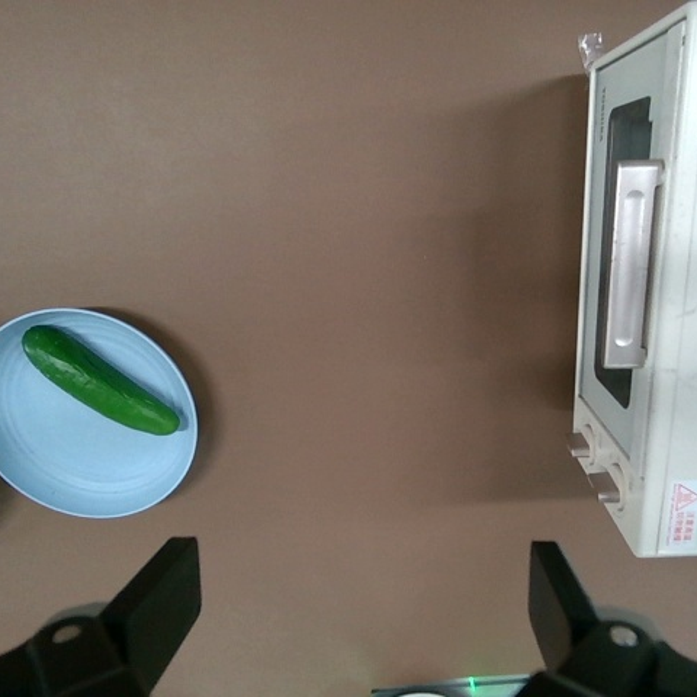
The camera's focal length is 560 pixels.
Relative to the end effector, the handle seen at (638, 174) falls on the right.
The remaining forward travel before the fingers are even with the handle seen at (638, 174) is 20cm.
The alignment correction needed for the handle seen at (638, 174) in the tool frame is 15cm right and 13cm up.
